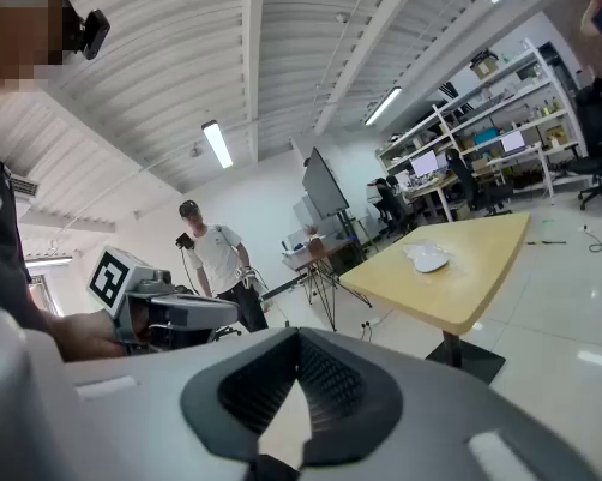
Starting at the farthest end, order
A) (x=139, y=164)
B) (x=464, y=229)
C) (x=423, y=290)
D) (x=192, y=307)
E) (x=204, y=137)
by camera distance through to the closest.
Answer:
(x=204, y=137) → (x=139, y=164) → (x=464, y=229) → (x=423, y=290) → (x=192, y=307)

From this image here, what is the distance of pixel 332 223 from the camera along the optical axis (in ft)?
9.885

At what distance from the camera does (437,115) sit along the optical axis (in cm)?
236.5

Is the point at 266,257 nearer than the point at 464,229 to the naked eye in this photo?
No

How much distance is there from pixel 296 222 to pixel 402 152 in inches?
130.22

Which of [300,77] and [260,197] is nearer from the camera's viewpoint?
[300,77]

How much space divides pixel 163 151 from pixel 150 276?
9.501 ft

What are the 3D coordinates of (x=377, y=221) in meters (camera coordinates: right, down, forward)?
(1.739, -0.436, 3.949)

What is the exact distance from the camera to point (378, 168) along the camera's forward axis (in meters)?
4.091

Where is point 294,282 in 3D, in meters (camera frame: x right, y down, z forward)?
(-0.133, 0.847, 3.598)

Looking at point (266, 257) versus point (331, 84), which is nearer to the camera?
point (331, 84)

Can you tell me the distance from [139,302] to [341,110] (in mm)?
4351

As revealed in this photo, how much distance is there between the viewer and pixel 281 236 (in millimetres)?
3619

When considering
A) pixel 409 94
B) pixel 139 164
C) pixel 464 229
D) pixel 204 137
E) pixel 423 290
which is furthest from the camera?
pixel 409 94

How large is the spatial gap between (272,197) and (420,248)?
329.5cm

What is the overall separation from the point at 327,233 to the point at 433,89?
3.645 metres

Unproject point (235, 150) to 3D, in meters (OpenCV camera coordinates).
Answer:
(-1.246, -1.712, 3.132)

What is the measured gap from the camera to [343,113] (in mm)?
3445

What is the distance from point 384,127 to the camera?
398.0 centimetres

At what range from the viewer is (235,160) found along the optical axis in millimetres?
3471

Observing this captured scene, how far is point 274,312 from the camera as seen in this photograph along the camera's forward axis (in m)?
2.786

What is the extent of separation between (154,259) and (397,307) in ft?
13.545

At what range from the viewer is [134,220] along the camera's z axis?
3009 mm
